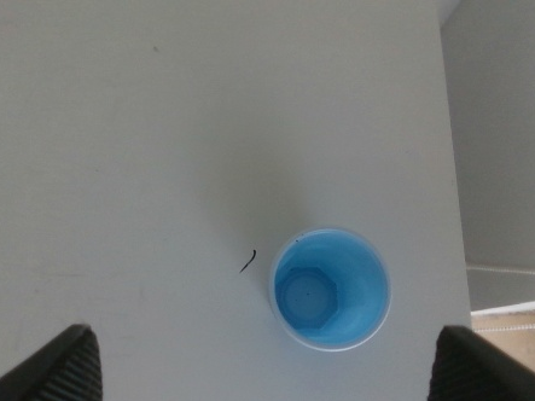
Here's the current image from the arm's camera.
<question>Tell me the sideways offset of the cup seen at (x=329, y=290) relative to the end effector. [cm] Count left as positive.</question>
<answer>-5.8</answer>
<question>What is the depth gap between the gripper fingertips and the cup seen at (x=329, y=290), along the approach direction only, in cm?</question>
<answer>24.4</answer>
